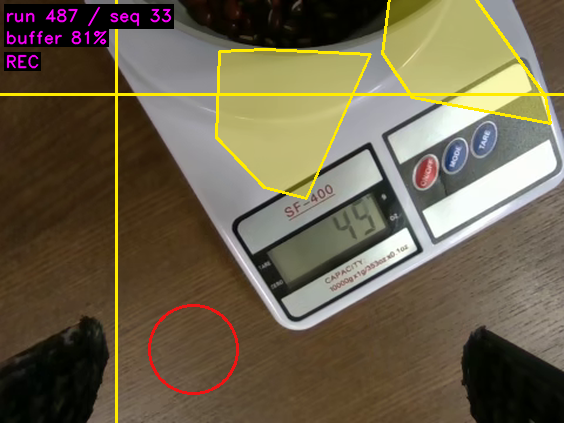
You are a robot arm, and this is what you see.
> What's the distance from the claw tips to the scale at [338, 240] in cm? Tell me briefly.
Around 8 cm to the scale at [338, 240].
